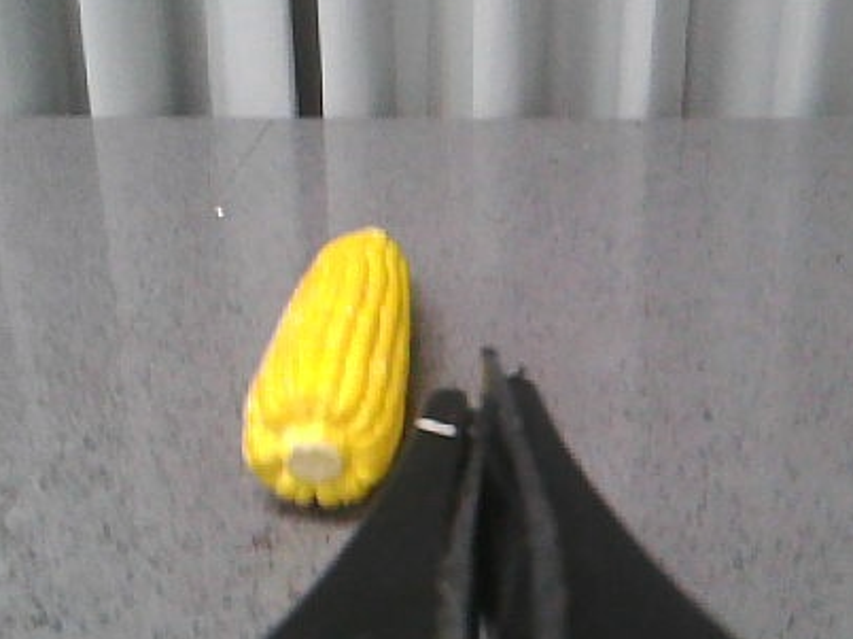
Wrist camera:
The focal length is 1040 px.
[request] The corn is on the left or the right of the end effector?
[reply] left
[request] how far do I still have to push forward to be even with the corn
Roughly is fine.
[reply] 18 centimeters
